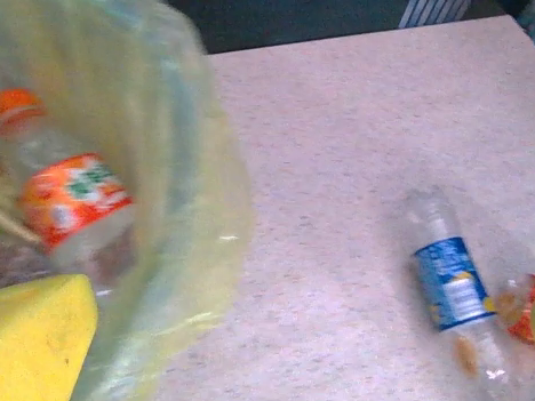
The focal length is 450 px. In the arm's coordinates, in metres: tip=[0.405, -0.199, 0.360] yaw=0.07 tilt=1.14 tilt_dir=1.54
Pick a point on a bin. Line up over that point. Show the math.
Bin: at (169, 149)
Spot straight below the gripper: below the picture
Gap right in the picture ≈ -0.046 m
Gap up in the picture ≈ 0.076 m
Picture right, in the arm's axes = (cos(yaw), sin(yaw)) = (cos(0.07), sin(0.07)) = (0.998, 0.070)
Picture up, in the arm's axes = (-sin(yaw), cos(yaw)) = (-0.070, 0.998)
Move = gap right × picture right + gap up × picture up = -0.046 × (0.998, 0.070) + 0.076 × (-0.070, 0.998) = (-0.051, 0.073) m
Target = tip + move = (0.405, -0.199) + (-0.051, 0.073) = (0.354, -0.126) m
Distance to move = √((-0.051)² + 0.073²) = 0.089 m
Lined up already (within 0.02 m)? 0.089 ≥ 0.02, so no
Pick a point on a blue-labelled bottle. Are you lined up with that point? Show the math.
Blue-labelled bottle: at (449, 281)
Spot straight below the gripper: below the picture
Gap right in the picture ≈ 0.195 m
Gap up in the picture ≈ 0.117 m
Picture right, in the arm's axes = (cos(yaw), sin(yaw)) = (cos(0.07), sin(0.07)) = (0.998, 0.070)
Picture up, in the arm's axes = (-sin(yaw), cos(yaw)) = (-0.070, 0.998)
Move = gap right × picture right + gap up × picture up = 0.195 × (0.998, 0.070) + 0.117 × (-0.070, 0.998) = (0.186, 0.130) m
Target = tip + move = (0.405, -0.199) + (0.186, 0.130) = (0.591, -0.069) m
Distance to move = √(0.186² + 0.130²) = 0.227 m
Lined up (within 0.02 m)? 0.227 ≥ 0.02, so no
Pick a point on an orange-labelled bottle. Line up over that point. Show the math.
Orange-labelled bottle: at (72, 200)
Spot straight below the gripper: below the picture
Gap right in the picture ≈ -0.105 m
Gap up in the picture ≈ 0.091 m
Picture right, in the arm's axes = (cos(yaw), sin(yaw)) = (cos(0.07), sin(0.07)) = (0.998, 0.070)
Picture up, in the arm's axes = (-sin(yaw), cos(yaw)) = (-0.070, 0.998)
Move = gap right × picture right + gap up × picture up = -0.105 × (0.998, 0.070) + 0.091 × (-0.070, 0.998) = (-0.111, 0.083) m
Target = tip + move = (0.405, -0.199) + (-0.111, 0.083) = (0.294, -0.116) m
Distance to move = √((-0.111)² + 0.083²) = 0.139 m
Lined up already (within 0.02 m)? 0.139 ≥ 0.02, so no
